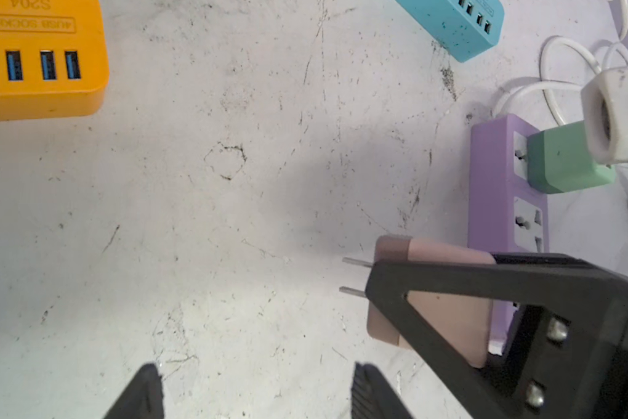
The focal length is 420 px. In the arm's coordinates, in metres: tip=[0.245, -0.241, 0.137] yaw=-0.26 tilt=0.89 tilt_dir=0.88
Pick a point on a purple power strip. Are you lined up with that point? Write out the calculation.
Purple power strip: at (497, 185)
Where the gripper would land if it went straight down: (143, 344)
Gap right in the picture: about 0.244 m
Gap up in the picture: about 0.093 m
Picture right, in the arm's axes = (cos(yaw), sin(yaw)) = (cos(-0.26), sin(-0.26)) = (0.966, -0.257)
Picture up, in the arm's axes = (-sin(yaw), cos(yaw)) = (0.257, 0.966)
Move = gap right * picture right + gap up * picture up = 0.244 * (0.966, -0.257) + 0.093 * (0.257, 0.966) = (0.260, 0.027) m
New position = tip + move = (0.245, -0.241) + (0.260, 0.027) = (0.505, -0.214) m
Distance to move = sqrt(0.260^2 + 0.027^2) = 0.261 m
Lined up (within 0.02 m)? 0.261 >= 0.02, so no
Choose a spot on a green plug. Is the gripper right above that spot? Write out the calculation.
Green plug: at (563, 169)
Where the gripper would land if it went straight down: (143, 344)
Gap right in the picture: about 0.270 m
Gap up in the picture: about 0.099 m
Picture right, in the arm's axes = (cos(yaw), sin(yaw)) = (cos(-0.26), sin(-0.26)) = (0.966, -0.257)
Picture up, in the arm's axes = (-sin(yaw), cos(yaw)) = (0.257, 0.966)
Move = gap right * picture right + gap up * picture up = 0.270 * (0.966, -0.257) + 0.099 * (0.257, 0.966) = (0.286, 0.026) m
New position = tip + move = (0.245, -0.241) + (0.286, 0.026) = (0.531, -0.215) m
Distance to move = sqrt(0.286^2 + 0.026^2) = 0.287 m
Lined up (within 0.02 m)? 0.287 >= 0.02, so no
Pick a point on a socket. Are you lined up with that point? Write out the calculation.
Socket: at (452, 5)
Where the gripper would land if it went straight down: (143, 344)
Gap right in the picture: about 0.208 m
Gap up in the picture: about 0.220 m
Picture right, in the arm's axes = (cos(yaw), sin(yaw)) = (cos(-0.26), sin(-0.26)) = (0.966, -0.257)
Picture up, in the arm's axes = (-sin(yaw), cos(yaw)) = (0.257, 0.966)
Move = gap right * picture right + gap up * picture up = 0.208 * (0.966, -0.257) + 0.220 * (0.257, 0.966) = (0.257, 0.159) m
New position = tip + move = (0.245, -0.241) + (0.257, 0.159) = (0.502, -0.082) m
Distance to move = sqrt(0.257^2 + 0.159^2) = 0.302 m
Lined up (within 0.02 m)? 0.302 >= 0.02, so no
